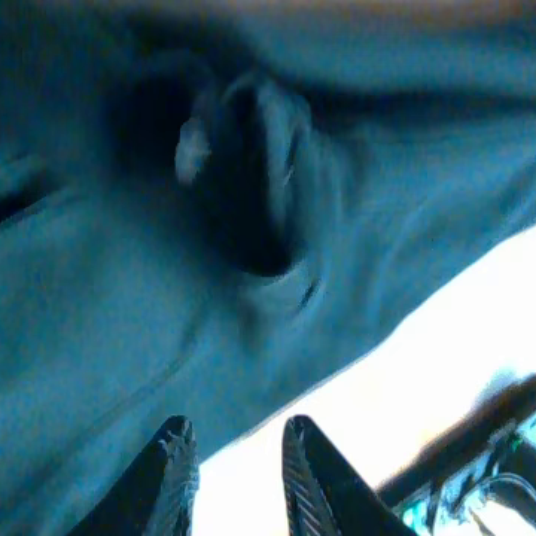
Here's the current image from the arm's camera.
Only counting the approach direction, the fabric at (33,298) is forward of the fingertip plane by 9 cm.
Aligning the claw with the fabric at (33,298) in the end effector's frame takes 8 cm left and 2 cm down.
